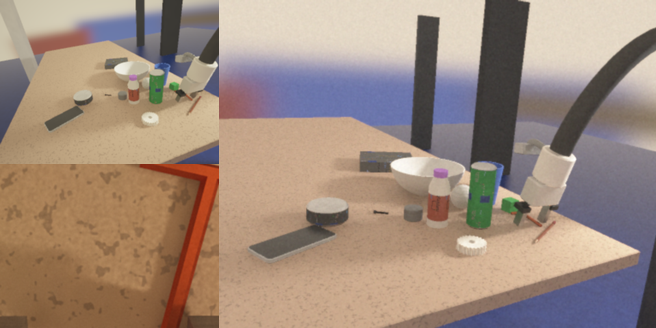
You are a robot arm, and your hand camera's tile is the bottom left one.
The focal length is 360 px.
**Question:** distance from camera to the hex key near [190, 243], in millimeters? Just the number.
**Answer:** 141

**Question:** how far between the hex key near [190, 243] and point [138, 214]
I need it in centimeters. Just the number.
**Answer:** 2.4

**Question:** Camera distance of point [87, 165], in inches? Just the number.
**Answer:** 5.9

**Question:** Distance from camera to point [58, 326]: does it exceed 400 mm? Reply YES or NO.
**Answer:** NO.

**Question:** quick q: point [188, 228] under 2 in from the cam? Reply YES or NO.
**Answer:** NO.

